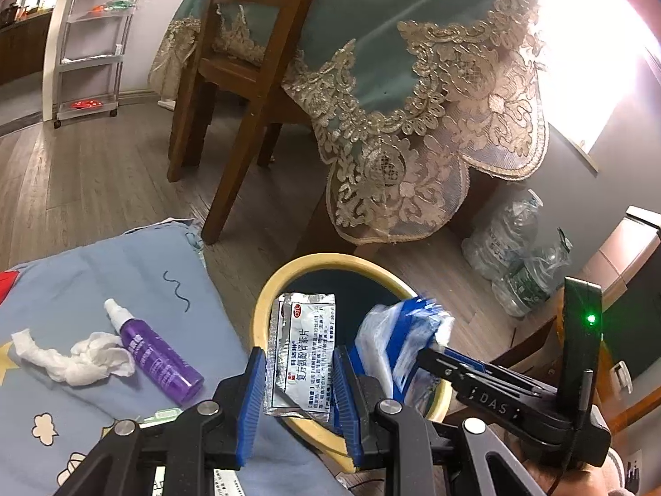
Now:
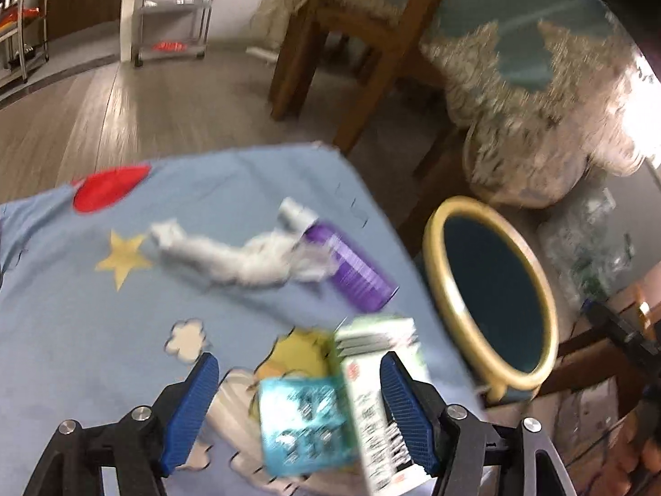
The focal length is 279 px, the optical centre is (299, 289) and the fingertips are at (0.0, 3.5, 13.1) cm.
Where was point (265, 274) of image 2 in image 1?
[82, 376]
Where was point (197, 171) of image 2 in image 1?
[52, 272]
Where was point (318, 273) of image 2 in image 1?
[125, 371]
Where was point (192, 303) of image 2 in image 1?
[46, 397]
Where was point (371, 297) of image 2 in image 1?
[174, 390]
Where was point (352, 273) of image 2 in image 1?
[154, 368]
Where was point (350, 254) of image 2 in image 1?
[151, 350]
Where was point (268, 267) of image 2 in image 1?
[84, 370]
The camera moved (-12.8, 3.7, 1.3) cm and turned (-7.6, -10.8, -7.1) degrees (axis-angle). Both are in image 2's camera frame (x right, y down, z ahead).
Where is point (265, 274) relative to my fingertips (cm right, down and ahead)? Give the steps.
Match in image 1: (82, 376)
Lens distortion: too large to triangulate
Estimated depth ≈ 20.2 cm
Right of the camera = (x − centre x) × depth / focal length = (265 − 299) × 20.2 / 279 = -2.5 cm
Down from the camera = (y − centre y) × depth / focal length = (274 − 289) × 20.2 / 279 = -1.1 cm
From the fingertips = (right, down, depth) − fingertips = (-2.5, -1.1, 20.2) − (0.0, 3.5, 13.1) = (-2.5, -4.6, 7.1) cm
Between the fingers? no
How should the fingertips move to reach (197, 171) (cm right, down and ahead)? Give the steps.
Match in image 1: (52, 272)
Lens distortion: too large to triangulate
Estimated depth ≈ 25.2 cm
Right of the camera ≈ -10.4 cm
Down from the camera ≈ -11.9 cm
From the fingertips = (right, down, depth) − fingertips = (-10.4, -11.9, 25.2) − (0.0, 3.5, 13.1) = (-10.4, -15.4, 12.1) cm
Between the fingers? no
